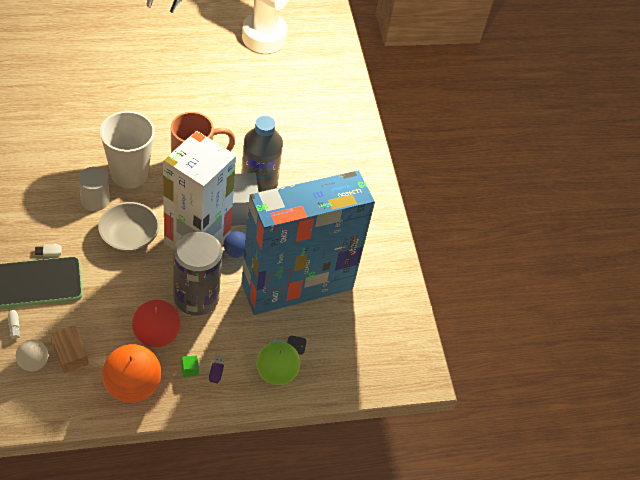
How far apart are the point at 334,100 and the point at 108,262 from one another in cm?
50.1

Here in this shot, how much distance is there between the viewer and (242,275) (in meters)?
1.498

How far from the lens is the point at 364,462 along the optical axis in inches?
91.13

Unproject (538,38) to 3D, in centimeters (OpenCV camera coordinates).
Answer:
(69.0, -63.7, 323.9)

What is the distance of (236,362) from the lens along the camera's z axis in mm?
1441

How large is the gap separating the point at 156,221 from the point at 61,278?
0.538 ft

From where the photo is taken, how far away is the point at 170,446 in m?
2.284

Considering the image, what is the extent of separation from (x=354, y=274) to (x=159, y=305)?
28.9cm

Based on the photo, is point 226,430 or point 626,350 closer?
point 226,430

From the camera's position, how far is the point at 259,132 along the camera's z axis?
1.526 m

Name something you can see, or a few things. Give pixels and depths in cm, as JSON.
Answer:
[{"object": "box", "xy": [305, 240], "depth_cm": 138.0}, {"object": "bowl", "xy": [129, 226], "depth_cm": 155.3}]

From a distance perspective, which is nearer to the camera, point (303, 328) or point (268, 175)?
point (303, 328)

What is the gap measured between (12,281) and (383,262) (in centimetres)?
54.8

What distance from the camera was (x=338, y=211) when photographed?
53.25 inches

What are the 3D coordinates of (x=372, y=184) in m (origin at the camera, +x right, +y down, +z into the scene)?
(0.085, -0.090, 1.663)

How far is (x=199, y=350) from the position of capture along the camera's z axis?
144.5 cm

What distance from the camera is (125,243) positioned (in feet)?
5.033
